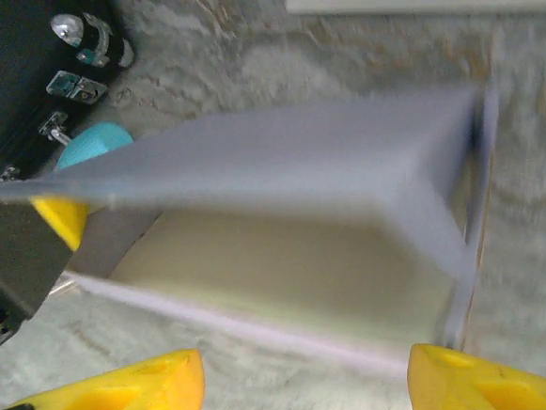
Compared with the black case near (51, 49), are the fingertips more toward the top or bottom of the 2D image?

bottom

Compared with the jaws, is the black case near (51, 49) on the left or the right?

left

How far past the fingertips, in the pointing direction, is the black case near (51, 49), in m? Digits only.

0.237

